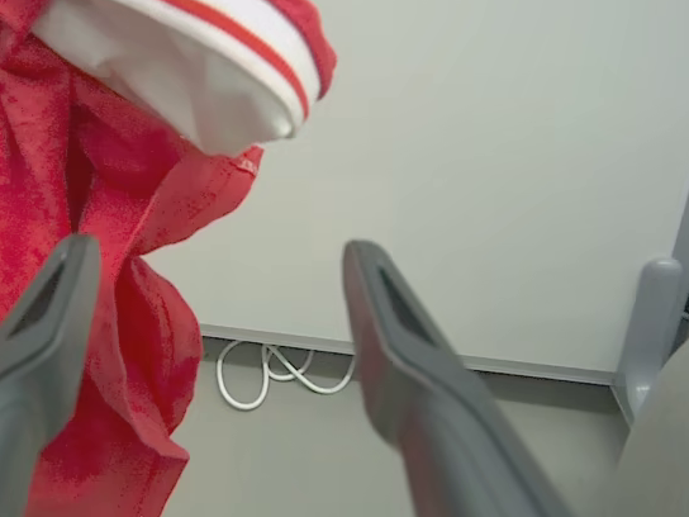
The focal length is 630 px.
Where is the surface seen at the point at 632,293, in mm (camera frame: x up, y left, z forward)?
(-40, -335, 804)

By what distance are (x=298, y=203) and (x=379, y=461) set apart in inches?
13.25

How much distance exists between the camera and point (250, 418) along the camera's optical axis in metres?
0.848

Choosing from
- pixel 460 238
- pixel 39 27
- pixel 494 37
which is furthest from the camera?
pixel 460 238

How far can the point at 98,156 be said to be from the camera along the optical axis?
0.562 feet

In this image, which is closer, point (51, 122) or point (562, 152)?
point (51, 122)

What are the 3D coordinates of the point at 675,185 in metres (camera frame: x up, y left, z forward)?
(0.080, -0.354, 0.736)

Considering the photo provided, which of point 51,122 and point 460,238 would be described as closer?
point 51,122

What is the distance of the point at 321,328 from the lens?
2.875 ft

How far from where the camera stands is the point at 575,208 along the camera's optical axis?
0.759 metres

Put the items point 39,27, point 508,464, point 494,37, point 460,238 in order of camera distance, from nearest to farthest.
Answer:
point 508,464
point 39,27
point 494,37
point 460,238

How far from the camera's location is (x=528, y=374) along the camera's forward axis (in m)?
0.876

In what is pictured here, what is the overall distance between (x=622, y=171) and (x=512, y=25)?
0.669ft

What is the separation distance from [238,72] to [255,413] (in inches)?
30.64

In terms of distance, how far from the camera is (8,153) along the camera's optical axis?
160 millimetres

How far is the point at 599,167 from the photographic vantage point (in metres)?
0.734

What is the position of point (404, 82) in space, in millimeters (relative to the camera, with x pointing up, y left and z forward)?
(196, -65, 706)

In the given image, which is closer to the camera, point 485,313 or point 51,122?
point 51,122

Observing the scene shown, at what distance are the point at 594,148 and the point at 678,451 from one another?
356 mm

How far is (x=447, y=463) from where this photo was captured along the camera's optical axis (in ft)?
0.238

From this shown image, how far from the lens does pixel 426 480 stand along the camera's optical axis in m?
0.076

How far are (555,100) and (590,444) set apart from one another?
441 millimetres

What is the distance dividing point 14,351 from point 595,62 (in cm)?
70.8
